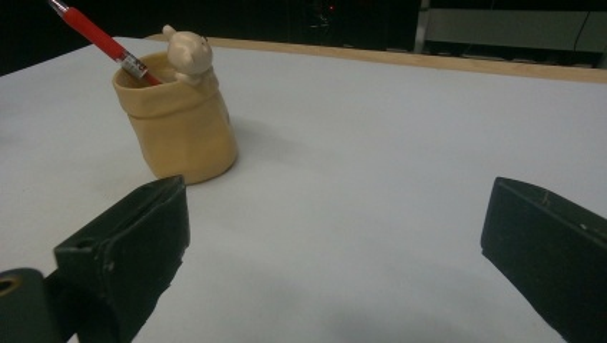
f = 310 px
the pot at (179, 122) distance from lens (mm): 205
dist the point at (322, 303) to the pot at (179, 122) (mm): 143
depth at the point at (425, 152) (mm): 245
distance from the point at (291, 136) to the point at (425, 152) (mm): 113
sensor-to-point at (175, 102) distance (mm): 198
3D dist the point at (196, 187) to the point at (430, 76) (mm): 281
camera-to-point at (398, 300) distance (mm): 154
